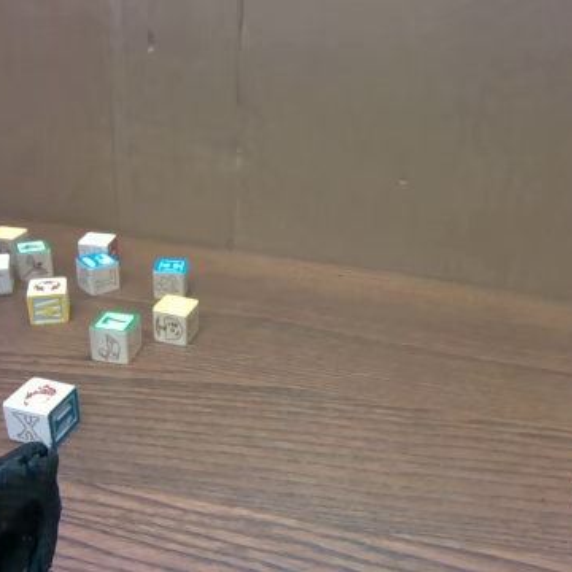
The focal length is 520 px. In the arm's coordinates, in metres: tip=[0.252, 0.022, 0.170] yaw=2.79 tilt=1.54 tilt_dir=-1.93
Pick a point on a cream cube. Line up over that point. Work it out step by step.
Cream cube: at (113, 332)
Going straight down, the gripper lands: below the image
Gap right in the image ~ -0.157 m
Gap up in the image ~ 0.271 m
Image right, in the arm's axes = (cos(yaw), sin(yaw)) = (cos(2.79), sin(2.79)) = (-0.939, 0.344)
Image up, in the arm's axes = (-sin(yaw), cos(yaw)) = (-0.344, -0.939)
Move = gap right * image right + gap up * image up = -0.157 * (-0.939, 0.344) + 0.271 * (-0.344, -0.939) = (0.054, -0.308) m
New position = tip + move = (0.252, 0.022) + (0.054, -0.308) = (0.306, -0.286) m
Distance to move = sqrt(0.054**2 + (-0.308)**2) = 0.313 m
Already lined up (within 0.02 m)? 0.313 >= 0.02, so no
